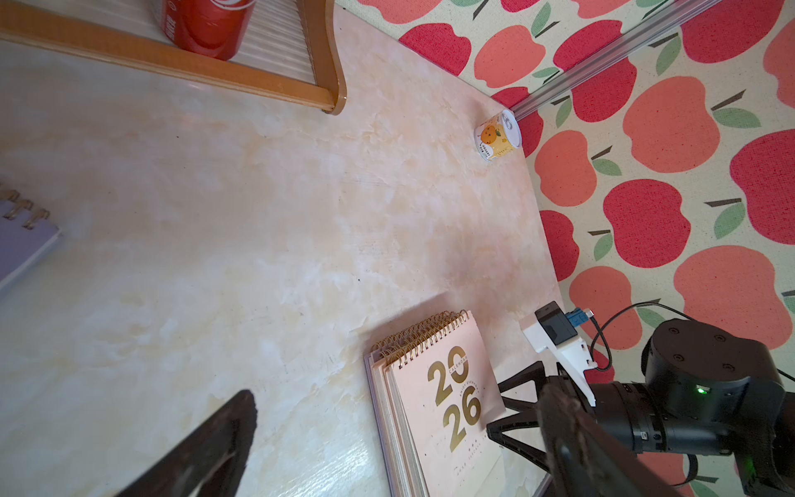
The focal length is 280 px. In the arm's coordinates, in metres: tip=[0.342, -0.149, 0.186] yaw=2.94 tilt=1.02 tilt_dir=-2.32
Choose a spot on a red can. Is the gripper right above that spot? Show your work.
Red can: at (202, 25)
Spot straight below the gripper: (251, 373)
Offset right in the image ~ -0.086 m
Offset up in the image ~ 0.231 m
Image right, in the arm's axes = (cos(yaw), sin(yaw)) = (cos(2.94), sin(2.94)) = (-0.980, 0.200)
Image up, in the arm's axes = (-sin(yaw), cos(yaw)) = (-0.200, -0.980)
Move = offset right * image right + offset up * image up = -0.086 * (-0.980, 0.200) + 0.231 * (-0.200, -0.980) = (0.038, -0.244) m
New position = tip + move = (0.342, -0.149) + (0.038, -0.244) = (0.380, -0.393) m
Distance to move = sqrt(0.038**2 + (-0.244)**2) = 0.247 m
Lined up (within 0.02 m)? 0.247 >= 0.02, so no
